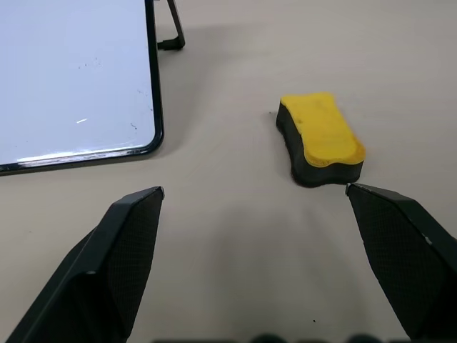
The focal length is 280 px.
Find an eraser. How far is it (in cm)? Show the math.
Location: (319, 138)
Opposite edges: (287, 149), (350, 128)
Span in pixels = sqrt((350 - 287)**2 + (149 - 128)**2) = 66 px
Physical span ~ 3.8 cm
Distance from the camera = focal length * physical span / span in pixels = 280 * 3.8 / 66 = 16.1 cm
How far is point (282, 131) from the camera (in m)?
0.187
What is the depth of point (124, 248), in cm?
6.8
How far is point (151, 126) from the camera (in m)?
0.173
